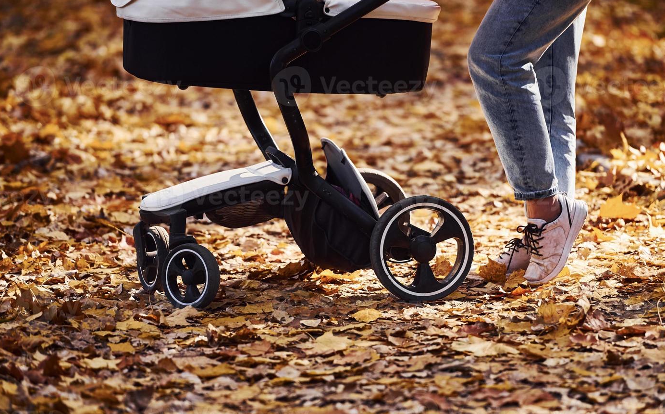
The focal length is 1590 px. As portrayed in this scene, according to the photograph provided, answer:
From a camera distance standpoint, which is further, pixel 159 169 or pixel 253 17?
pixel 159 169

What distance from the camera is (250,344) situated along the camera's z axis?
15.6 ft

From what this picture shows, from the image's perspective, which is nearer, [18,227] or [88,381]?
[88,381]

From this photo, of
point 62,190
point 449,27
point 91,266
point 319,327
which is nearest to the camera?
point 319,327

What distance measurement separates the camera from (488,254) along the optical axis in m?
6.44

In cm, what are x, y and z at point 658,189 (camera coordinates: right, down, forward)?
(153, -8, 745)

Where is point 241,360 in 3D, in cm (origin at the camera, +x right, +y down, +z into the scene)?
(-26, 44, 450)

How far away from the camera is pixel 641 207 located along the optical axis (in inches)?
284

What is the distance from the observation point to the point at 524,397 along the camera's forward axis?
13.0 feet

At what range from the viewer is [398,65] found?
520 cm

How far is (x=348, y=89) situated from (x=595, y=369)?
1.36 m

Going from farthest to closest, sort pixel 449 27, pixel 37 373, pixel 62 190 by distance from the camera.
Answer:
1. pixel 449 27
2. pixel 62 190
3. pixel 37 373

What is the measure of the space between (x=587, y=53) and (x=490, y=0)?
12.1 feet

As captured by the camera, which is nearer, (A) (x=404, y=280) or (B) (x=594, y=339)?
(B) (x=594, y=339)

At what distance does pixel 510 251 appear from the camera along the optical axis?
19.0 ft

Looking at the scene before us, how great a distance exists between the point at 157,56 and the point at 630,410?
1949 millimetres

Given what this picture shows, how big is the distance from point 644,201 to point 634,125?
7.28ft

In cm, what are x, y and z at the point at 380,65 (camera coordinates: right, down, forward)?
(16, -46, 516)

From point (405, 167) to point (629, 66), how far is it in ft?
14.6

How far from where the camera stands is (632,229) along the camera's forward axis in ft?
22.3

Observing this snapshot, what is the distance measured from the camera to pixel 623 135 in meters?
8.53

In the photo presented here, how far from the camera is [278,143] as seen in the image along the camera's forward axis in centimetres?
1066

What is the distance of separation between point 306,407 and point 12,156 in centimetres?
553
